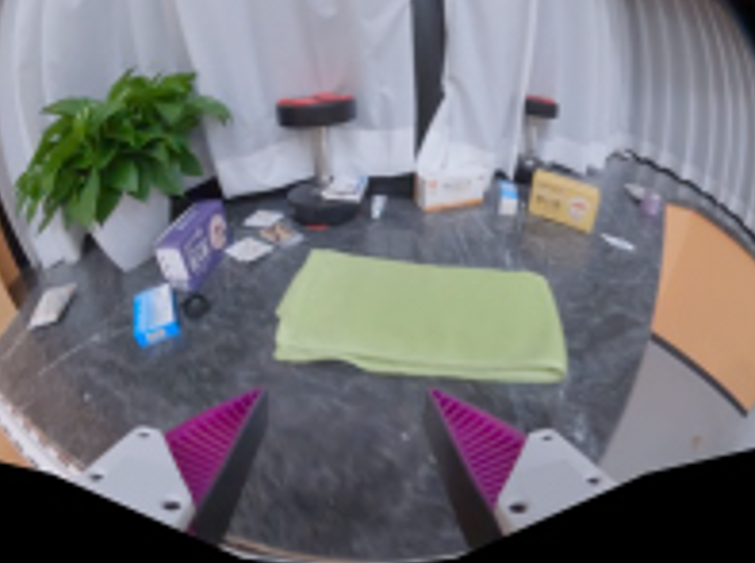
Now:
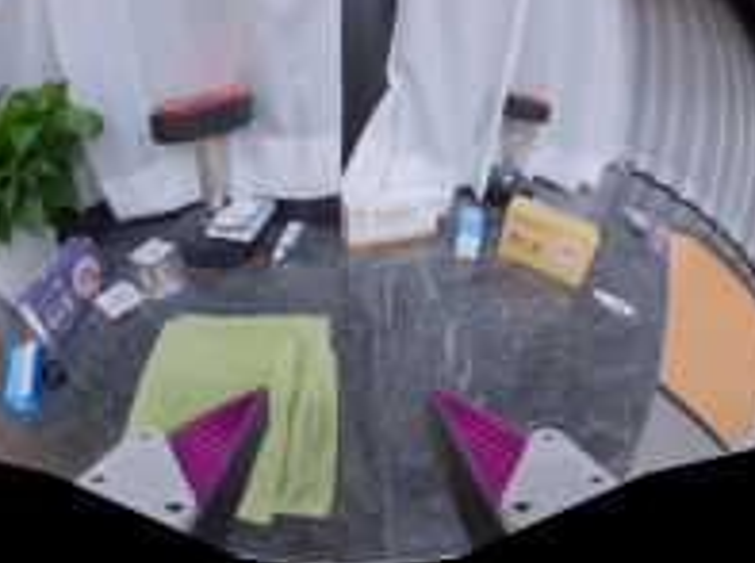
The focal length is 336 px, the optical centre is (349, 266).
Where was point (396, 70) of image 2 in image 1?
[450, 83]
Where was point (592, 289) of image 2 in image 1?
[600, 233]
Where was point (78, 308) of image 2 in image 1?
[212, 256]
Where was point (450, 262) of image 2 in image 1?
[496, 217]
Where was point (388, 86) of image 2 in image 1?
[444, 94]
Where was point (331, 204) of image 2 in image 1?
[407, 181]
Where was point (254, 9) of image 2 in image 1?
[358, 36]
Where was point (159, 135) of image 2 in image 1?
[286, 121]
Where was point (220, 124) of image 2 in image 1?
[335, 116]
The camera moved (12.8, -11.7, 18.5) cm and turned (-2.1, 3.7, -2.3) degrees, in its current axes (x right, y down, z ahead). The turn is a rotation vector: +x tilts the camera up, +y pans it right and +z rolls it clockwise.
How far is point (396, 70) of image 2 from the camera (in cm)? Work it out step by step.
Same point in image 1: (450, 83)
Lens distortion: too large to triangulate
Estimated depth ≈ 47.8 cm
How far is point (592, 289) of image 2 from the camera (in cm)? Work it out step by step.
Same point in image 1: (600, 233)
Lens distortion: too large to triangulate
Estimated depth ≈ 48.3 cm
